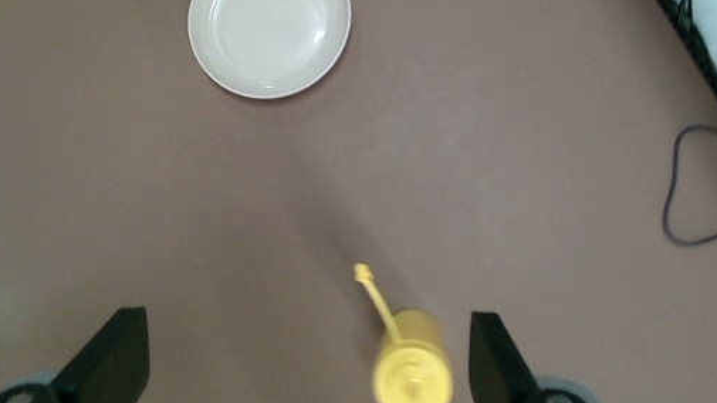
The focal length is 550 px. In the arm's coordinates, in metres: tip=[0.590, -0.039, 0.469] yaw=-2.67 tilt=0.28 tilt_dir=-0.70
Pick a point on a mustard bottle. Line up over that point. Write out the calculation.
Mustard bottle: pixel (409, 376)
Going straight down, the gripper lands at: (383, 234)
Offset right in the picture ≈ 0.027 m
Offset up in the picture ≈ -0.105 m
Picture right, in the arm's axes = (cos(yaw), sin(yaw)) = (cos(-2.67), sin(-2.67)) = (-0.891, -0.454)
Picture up, in the arm's axes = (-sin(yaw), cos(yaw)) = (0.454, -0.891)
Move = offset right * picture right + offset up * picture up = 0.027 * (-0.891, -0.454) + (-0.105) * (0.454, -0.891) = (-0.072, 0.081) m
Goal = tip + move = (0.590, -0.039) + (-0.072, 0.081) = (0.518, 0.042) m
Distance to move = sqrt((-0.072)^2 + 0.081^2) = 0.108 m
Lined up to begin with (within 0.02 m)? 0.108 >= 0.02, so no
